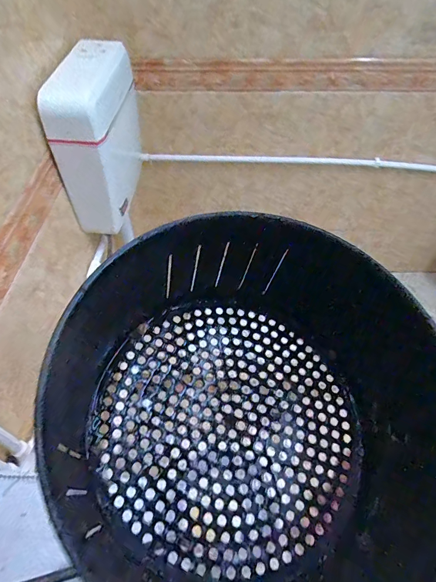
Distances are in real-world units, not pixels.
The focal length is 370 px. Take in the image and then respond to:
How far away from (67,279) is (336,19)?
0.950 meters

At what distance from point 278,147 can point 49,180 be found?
2.441 feet

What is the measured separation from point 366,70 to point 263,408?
1123 millimetres

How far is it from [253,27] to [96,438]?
1.119 m

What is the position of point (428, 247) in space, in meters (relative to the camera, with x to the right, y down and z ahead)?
(0.848, -0.176, 1.492)

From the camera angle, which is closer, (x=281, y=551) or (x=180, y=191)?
(x=281, y=551)

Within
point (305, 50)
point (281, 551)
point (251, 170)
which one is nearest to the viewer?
point (281, 551)

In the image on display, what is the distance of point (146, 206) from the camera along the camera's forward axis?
142.3 centimetres

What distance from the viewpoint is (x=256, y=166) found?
1269mm

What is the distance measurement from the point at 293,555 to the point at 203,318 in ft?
0.506

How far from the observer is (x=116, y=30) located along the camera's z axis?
101.1 centimetres

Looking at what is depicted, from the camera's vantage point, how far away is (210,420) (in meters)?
0.241

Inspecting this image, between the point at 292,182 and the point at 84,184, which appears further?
the point at 292,182

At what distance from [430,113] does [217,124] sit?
0.643 metres

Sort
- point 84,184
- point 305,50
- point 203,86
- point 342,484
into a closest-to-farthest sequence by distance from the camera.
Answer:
point 342,484 < point 84,184 < point 305,50 < point 203,86

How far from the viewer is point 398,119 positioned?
114.0 cm

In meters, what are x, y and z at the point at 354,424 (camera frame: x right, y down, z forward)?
(0.093, 0.090, 0.252)

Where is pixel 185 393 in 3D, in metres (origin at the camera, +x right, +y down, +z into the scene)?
(-0.022, 0.068, 0.246)

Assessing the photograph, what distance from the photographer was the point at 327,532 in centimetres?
21.7

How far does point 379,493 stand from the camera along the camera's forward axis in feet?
0.749

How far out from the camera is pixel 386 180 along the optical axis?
127.6cm

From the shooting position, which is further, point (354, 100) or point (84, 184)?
point (354, 100)

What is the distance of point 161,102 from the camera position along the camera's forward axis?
1.143 metres
